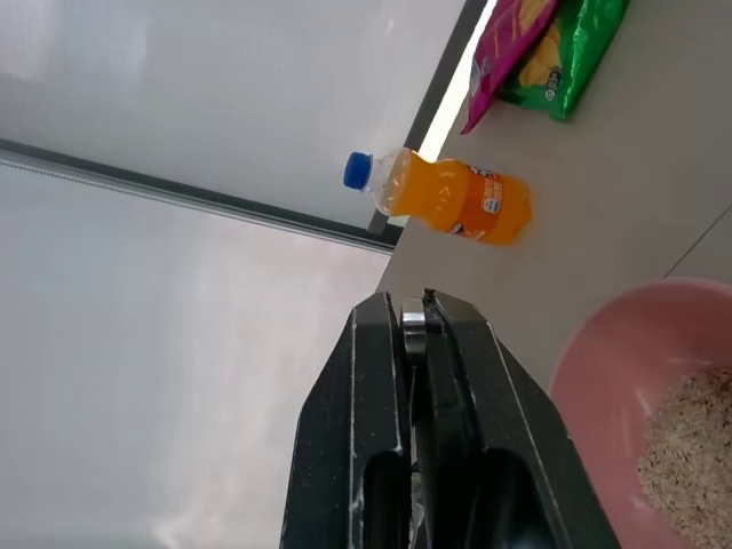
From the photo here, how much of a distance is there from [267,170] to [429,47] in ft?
1.114

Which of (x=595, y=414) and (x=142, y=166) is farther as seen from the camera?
(x=142, y=166)

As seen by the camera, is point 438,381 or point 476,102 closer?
point 438,381

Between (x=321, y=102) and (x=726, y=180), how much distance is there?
1.975ft

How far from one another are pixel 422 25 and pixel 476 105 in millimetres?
279

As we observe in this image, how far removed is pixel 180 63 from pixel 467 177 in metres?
0.527

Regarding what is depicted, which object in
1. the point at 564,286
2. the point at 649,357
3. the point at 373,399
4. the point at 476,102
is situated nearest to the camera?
the point at 373,399

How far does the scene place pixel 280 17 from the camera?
64.8 cm

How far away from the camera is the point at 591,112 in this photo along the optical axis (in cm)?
35.0

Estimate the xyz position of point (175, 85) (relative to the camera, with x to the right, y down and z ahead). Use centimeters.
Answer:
(-29.0, -29.1, 69.5)

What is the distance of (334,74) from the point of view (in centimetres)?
70.3

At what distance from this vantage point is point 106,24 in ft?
2.077

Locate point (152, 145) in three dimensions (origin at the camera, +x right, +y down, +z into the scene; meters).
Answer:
(-0.354, -0.214, 0.755)

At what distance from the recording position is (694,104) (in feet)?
0.872

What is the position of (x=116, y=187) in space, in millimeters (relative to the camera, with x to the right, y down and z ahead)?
(-438, -151, 794)

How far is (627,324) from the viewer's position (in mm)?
223

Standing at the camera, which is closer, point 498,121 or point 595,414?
point 595,414

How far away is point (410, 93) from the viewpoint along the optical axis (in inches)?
28.47

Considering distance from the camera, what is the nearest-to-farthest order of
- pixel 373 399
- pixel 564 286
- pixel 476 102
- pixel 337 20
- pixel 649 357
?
pixel 373 399 < pixel 649 357 < pixel 564 286 < pixel 476 102 < pixel 337 20

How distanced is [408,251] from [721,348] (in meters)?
0.453

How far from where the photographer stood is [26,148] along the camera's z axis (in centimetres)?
73.0

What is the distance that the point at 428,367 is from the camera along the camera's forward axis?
0.070m

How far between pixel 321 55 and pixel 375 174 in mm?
400
